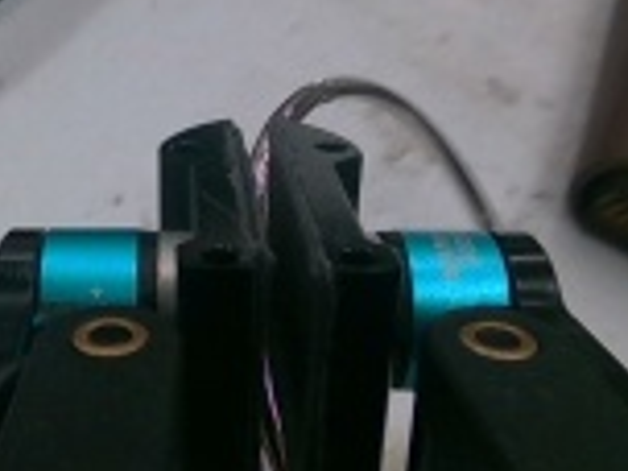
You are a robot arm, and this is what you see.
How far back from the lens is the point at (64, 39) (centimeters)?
21.3cm

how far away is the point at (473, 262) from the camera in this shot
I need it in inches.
3.6in

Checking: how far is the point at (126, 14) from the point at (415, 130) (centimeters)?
7.8cm

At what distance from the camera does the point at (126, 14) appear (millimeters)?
220mm

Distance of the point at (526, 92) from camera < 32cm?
Yep

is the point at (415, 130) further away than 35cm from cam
Nope

